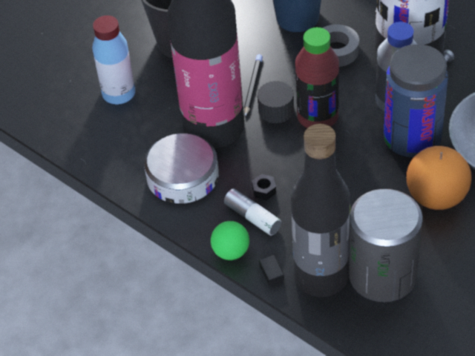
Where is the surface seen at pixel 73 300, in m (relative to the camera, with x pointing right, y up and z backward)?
(-0.303, -0.226, -2.286)

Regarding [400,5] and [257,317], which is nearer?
[400,5]

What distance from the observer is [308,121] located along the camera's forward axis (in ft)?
4.873

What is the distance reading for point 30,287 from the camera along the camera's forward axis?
2.310 meters

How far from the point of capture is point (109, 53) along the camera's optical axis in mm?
1475

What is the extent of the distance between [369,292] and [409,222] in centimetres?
10.4

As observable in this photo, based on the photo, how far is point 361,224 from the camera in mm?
1261

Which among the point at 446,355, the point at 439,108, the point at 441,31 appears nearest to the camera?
the point at 446,355

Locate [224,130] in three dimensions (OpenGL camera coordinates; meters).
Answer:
(-0.015, 0.057, -1.463)

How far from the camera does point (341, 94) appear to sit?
152.8 centimetres

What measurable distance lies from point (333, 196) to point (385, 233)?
73mm

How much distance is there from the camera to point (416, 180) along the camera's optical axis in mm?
1370

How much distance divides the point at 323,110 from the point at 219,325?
2.789 ft

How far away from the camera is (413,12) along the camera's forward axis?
1475 millimetres

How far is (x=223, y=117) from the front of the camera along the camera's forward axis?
1.446 meters

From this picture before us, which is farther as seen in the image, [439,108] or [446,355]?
[439,108]

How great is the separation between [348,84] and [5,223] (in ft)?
3.524
